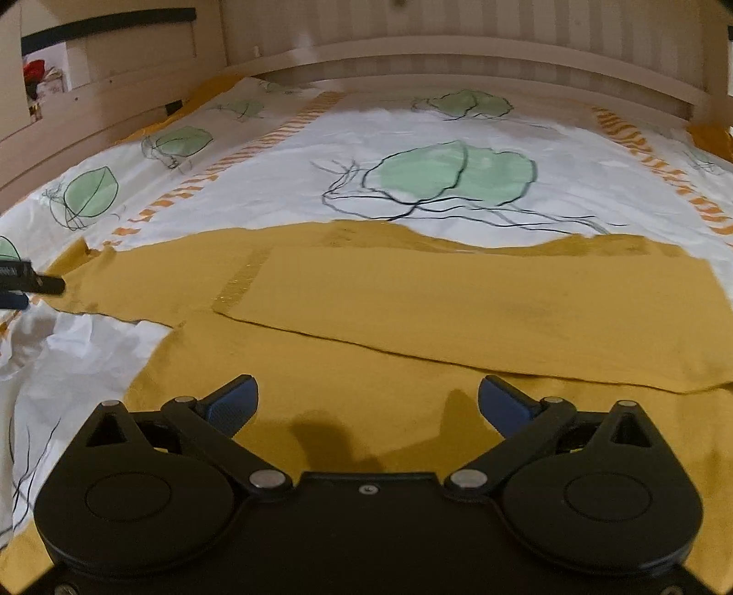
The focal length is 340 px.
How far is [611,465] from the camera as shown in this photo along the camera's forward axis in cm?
5.0

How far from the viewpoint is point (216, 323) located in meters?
0.218

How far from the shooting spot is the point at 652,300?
179 mm

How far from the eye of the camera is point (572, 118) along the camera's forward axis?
2.330ft

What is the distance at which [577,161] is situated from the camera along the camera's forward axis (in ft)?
1.444

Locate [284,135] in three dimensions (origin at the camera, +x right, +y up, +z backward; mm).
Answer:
(-198, 378, -705)

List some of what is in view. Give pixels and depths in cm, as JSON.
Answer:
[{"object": "bed sheet", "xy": [458, 137], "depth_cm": 57.0}, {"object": "mustard garment", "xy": [412, 321], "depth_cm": 20.2}]

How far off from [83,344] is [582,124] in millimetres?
1038

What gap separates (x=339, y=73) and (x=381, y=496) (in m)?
1.307

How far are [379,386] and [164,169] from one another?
70.3cm

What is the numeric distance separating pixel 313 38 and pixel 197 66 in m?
0.455

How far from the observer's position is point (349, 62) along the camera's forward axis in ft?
3.295

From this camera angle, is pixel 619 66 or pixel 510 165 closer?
pixel 510 165

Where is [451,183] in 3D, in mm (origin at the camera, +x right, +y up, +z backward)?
(100, 141, -394)

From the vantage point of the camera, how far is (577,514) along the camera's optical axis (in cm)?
4.1

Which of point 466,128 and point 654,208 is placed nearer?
point 654,208

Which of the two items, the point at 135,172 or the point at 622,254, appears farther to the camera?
the point at 135,172

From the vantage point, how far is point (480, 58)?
34.85 inches
